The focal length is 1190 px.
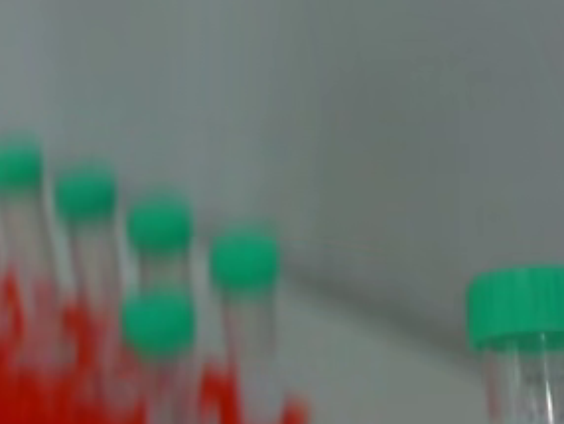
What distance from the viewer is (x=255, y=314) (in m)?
0.390

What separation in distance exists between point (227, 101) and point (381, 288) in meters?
0.113

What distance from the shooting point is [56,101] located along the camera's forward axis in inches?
25.16

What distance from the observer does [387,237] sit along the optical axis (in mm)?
534

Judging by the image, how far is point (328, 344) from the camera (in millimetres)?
529

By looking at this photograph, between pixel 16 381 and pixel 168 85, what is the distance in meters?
0.165

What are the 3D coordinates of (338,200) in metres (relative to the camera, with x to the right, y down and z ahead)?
(0.026, -0.005, 0.543)

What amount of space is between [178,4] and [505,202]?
17.7 centimetres

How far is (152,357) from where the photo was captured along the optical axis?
0.356 m

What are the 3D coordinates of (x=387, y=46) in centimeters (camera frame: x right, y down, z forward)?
(4.3, -6.7, 48.4)

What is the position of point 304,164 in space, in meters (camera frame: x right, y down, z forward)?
(0.010, -0.022, 0.546)

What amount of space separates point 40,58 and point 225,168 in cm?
12.6

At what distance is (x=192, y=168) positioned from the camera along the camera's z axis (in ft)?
1.956

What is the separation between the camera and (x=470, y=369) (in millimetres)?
507

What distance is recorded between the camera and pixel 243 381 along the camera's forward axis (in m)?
0.404

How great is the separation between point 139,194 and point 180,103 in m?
0.070

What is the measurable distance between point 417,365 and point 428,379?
0.035 feet

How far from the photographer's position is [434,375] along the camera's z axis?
0.506 metres
